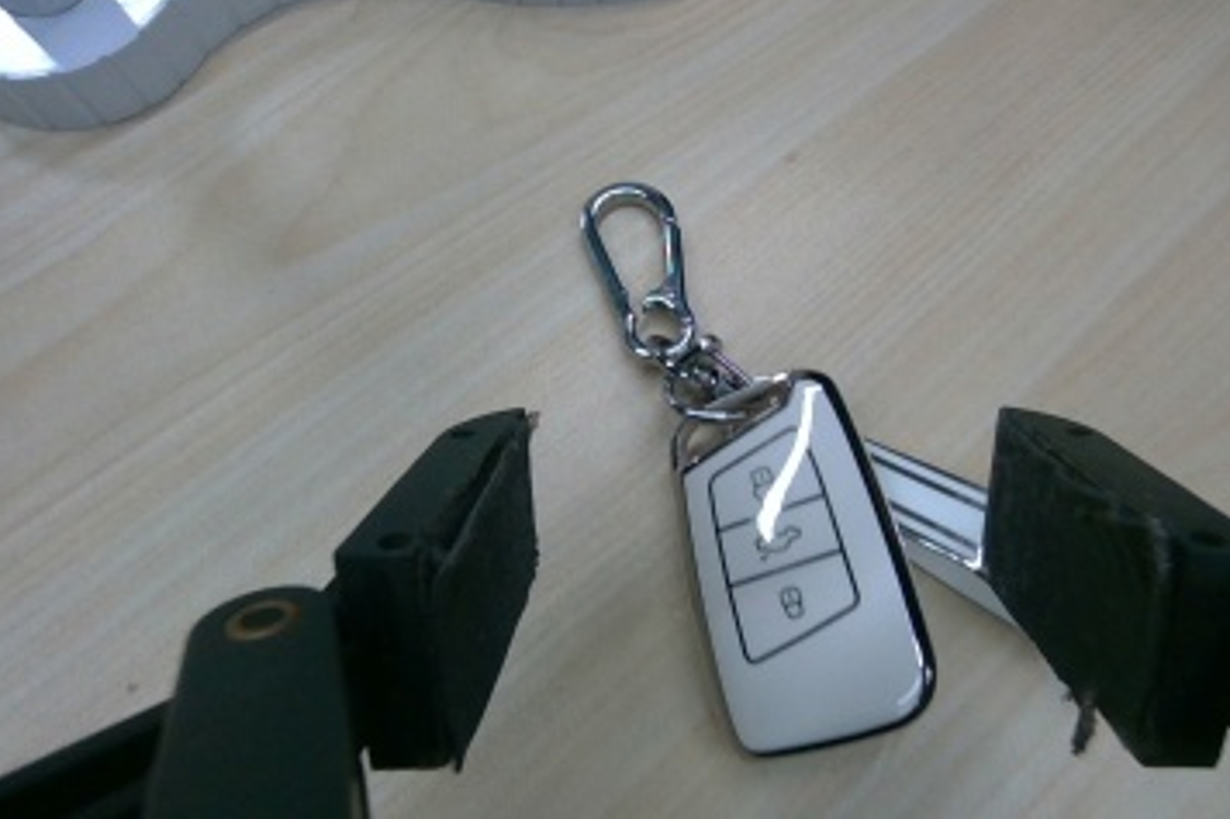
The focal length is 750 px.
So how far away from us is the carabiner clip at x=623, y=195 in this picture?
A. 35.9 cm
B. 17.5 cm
B
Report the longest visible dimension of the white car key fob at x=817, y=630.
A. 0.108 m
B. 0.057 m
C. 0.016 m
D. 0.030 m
B
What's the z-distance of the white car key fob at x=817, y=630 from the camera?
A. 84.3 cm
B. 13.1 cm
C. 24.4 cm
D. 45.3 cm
B
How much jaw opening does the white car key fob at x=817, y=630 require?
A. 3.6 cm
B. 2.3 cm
A
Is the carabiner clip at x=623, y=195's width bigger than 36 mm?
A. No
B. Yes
A
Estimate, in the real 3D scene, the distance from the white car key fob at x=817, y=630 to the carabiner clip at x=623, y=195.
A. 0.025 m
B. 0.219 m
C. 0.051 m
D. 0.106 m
D
